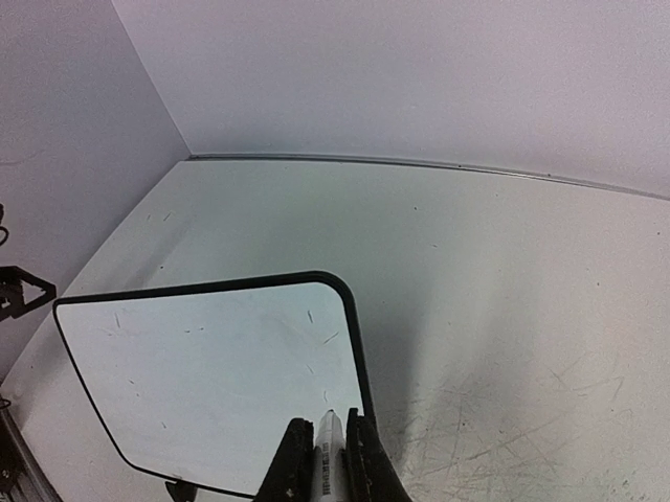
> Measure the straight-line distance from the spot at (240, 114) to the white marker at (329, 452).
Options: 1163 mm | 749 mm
749 mm
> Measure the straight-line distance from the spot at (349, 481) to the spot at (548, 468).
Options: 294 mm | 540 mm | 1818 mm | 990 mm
294 mm
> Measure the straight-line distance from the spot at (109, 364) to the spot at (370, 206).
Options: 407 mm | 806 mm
407 mm
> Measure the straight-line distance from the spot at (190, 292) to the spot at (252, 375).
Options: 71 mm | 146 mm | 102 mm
71 mm
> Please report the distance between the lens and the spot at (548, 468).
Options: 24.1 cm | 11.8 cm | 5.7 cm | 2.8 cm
24.1 cm
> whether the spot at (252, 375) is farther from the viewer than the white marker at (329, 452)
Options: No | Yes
Yes
